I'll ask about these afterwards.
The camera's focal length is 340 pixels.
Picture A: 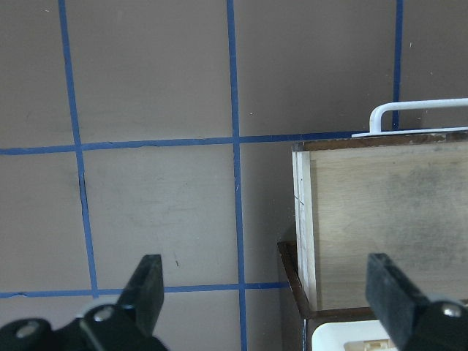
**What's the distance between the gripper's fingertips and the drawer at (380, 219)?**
11.5 inches.

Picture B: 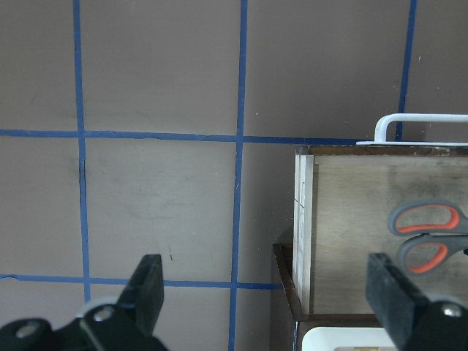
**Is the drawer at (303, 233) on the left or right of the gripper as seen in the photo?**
Right.

